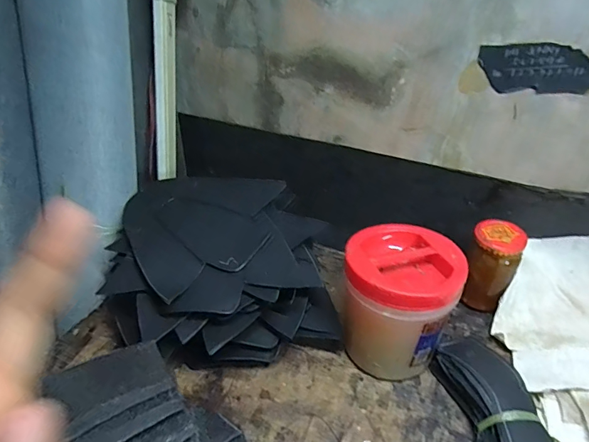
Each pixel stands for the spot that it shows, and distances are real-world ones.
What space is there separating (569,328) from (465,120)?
0.933 feet

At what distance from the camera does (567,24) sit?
43.0 cm

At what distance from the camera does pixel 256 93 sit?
25.13 inches

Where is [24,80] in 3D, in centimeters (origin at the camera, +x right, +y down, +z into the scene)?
(-32.6, -16.9, 50.3)

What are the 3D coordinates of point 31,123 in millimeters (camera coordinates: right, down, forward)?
(-329, -122, 522)

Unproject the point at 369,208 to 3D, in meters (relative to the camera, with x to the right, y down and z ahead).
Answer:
(0.117, -0.020, 0.636)

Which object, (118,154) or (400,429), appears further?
(118,154)

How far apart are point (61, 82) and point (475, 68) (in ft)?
1.628

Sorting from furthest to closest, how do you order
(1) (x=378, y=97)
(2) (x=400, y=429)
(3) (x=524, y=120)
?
1. (1) (x=378, y=97)
2. (3) (x=524, y=120)
3. (2) (x=400, y=429)

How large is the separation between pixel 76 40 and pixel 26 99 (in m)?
0.106

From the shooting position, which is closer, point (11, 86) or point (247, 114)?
point (11, 86)

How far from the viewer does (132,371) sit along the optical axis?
0.398 metres

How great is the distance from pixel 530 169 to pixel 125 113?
0.522 metres

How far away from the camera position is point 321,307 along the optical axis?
0.509 metres

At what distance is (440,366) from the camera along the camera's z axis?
45.7 cm

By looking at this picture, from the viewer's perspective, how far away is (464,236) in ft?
1.911

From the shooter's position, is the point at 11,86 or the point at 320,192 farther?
the point at 320,192

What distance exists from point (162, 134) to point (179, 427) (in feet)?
1.345

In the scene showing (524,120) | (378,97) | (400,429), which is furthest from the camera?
(378,97)

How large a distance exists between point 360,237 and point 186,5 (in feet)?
1.425

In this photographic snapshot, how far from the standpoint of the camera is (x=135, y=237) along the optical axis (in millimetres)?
516

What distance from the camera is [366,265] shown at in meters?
0.417

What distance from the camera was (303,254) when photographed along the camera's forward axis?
50.3 cm
